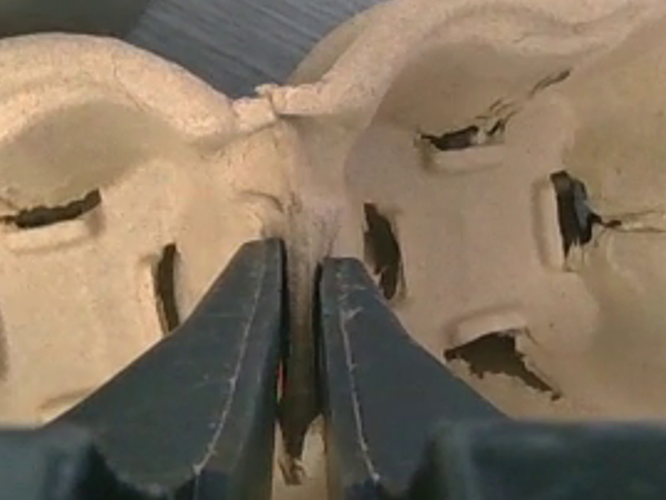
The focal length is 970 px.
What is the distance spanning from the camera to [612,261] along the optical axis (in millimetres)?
196

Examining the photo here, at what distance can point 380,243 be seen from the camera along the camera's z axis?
0.619 ft

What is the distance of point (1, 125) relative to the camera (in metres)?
0.154

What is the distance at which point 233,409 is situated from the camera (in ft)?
0.286

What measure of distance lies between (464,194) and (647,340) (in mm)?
46

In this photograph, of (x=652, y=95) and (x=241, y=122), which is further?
(x=652, y=95)

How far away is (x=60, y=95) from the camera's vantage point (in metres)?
0.151

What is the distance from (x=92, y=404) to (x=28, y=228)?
104 mm

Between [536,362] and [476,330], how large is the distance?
18mm

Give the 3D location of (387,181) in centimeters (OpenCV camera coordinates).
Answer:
(1.0, -1.3, 18.4)

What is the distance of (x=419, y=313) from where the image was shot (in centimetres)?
19.2

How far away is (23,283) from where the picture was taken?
0.187 metres

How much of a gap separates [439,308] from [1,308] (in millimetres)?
85

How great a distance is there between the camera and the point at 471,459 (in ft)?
0.122

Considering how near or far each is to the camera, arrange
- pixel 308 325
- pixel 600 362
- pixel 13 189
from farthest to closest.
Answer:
pixel 600 362 > pixel 13 189 > pixel 308 325

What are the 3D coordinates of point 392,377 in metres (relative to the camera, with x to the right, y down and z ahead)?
(0.006, 0.012, 0.095)

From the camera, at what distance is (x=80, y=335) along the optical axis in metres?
0.188

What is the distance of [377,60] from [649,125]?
64 mm

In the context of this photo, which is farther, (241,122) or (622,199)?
(622,199)

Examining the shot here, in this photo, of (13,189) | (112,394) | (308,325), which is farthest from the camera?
(13,189)

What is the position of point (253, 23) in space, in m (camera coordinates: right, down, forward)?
(-0.020, -0.058, 0.243)

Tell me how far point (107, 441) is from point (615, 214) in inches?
5.55

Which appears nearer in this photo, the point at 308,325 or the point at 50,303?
the point at 308,325
